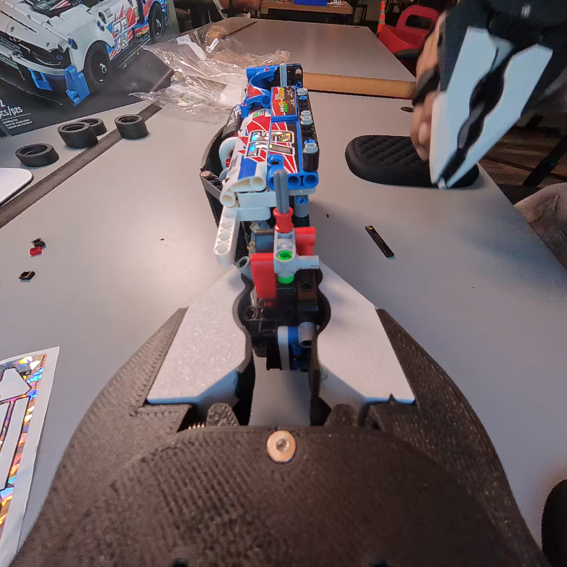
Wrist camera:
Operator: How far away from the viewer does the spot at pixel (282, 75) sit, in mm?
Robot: roughly 179 millimeters
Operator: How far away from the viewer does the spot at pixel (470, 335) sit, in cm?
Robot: roughly 19.2 centimeters
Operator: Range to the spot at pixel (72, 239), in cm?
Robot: roughly 24.2 centimeters
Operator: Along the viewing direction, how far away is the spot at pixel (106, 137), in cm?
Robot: roughly 38.9 centimeters
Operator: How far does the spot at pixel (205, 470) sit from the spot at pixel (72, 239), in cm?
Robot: roughly 29.1 centimeters
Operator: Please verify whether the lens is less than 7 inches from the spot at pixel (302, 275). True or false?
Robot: true
